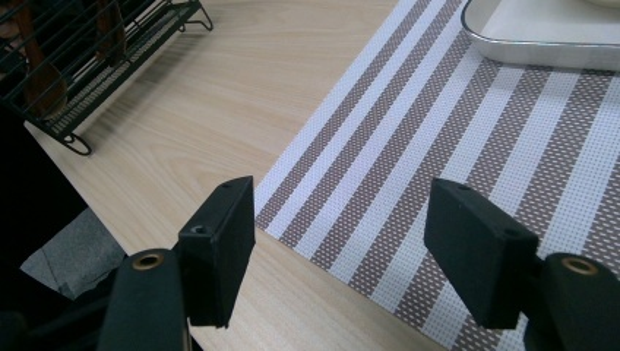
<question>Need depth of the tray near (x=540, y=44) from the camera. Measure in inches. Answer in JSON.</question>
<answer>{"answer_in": 5.8}</answer>
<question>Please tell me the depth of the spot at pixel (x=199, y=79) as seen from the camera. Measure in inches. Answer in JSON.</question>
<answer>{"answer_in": 12.3}</answer>
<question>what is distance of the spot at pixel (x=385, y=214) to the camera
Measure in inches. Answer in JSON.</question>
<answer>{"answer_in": 5.9}</answer>
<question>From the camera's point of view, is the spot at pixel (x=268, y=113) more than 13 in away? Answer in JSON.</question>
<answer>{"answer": false}</answer>
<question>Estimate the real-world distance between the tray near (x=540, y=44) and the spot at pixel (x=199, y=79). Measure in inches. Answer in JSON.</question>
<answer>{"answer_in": 10.8}</answer>
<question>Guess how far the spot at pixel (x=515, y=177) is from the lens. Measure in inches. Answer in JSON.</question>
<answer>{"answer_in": 5.3}</answer>
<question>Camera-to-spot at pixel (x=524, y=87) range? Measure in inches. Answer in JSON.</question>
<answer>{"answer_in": 6.2}</answer>
